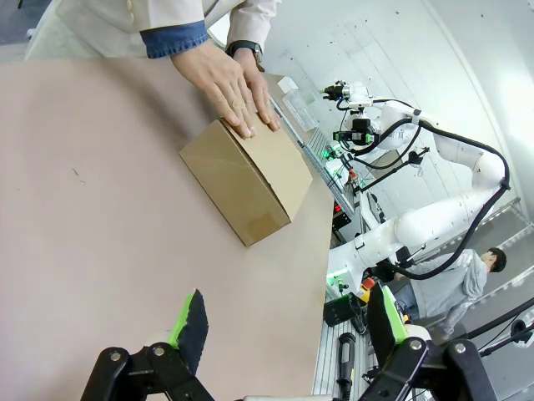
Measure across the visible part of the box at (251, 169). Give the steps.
True span ≈ 17.3 cm
Edge pixels: (216, 121), (289, 221)
Apparent span = √((289 - 216)² + (221 - 121)²) = 124 px
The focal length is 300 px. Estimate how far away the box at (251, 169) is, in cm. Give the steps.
Depth = focal length · true span / apparent span = 300 · 17.3 / 124 = 41.9 cm
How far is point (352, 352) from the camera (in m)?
0.84
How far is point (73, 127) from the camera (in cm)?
28.9
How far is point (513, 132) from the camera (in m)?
2.46
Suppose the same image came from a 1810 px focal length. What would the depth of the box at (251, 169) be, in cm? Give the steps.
Depth = focal length · true span / apparent span = 1810 · 17.3 / 124 = 252.5 cm
